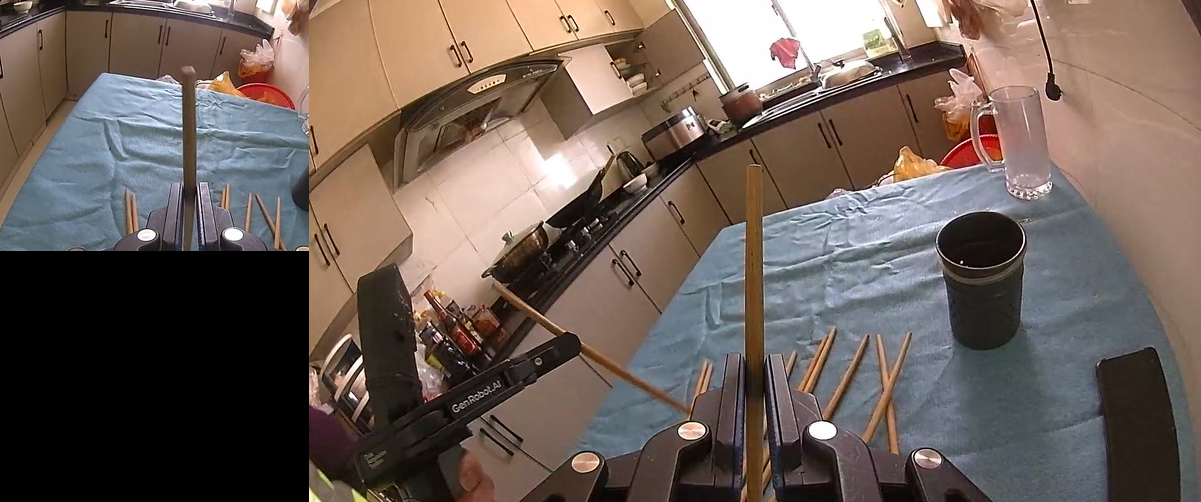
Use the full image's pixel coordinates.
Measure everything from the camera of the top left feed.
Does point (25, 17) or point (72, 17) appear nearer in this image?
point (25, 17)

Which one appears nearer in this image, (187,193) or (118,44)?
(187,193)

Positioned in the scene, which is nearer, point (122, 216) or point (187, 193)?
point (187, 193)

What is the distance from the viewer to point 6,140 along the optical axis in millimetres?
1060

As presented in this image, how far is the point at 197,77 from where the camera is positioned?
1.585 meters

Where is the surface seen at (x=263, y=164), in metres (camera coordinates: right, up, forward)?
(0.217, -0.080, 0.421)

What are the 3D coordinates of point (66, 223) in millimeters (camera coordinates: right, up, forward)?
(-125, -133, 283)

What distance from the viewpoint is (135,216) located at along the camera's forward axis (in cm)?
30.5

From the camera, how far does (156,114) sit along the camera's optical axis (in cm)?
52.0

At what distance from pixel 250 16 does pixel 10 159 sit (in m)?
2.046

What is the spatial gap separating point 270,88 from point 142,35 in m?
0.905

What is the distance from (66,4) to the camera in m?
1.388

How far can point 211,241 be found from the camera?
0.239ft

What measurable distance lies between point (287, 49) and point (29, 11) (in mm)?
1574

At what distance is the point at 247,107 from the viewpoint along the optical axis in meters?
0.605

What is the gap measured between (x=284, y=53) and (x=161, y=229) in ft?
4.404

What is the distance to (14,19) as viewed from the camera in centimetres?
101.1
